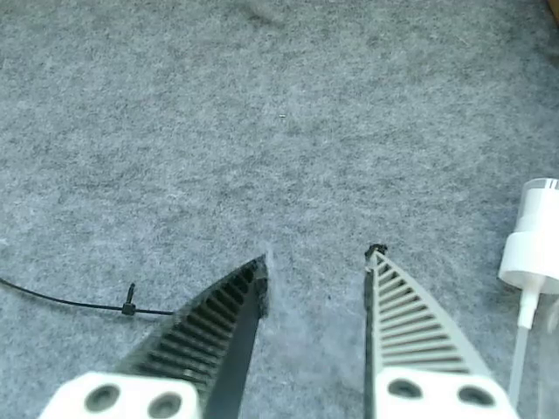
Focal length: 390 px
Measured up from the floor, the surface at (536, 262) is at 2 centimetres.
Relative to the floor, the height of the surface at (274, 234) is 0 centimetres.
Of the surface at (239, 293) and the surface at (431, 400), the surface at (431, 400) is higher.
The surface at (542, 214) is 2 centimetres above the floor.
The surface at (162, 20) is 0 centimetres above the floor.
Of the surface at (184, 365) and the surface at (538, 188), the surface at (538, 188) is lower.
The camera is 17 centimetres above the floor.
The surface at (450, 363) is 7 centimetres above the floor.
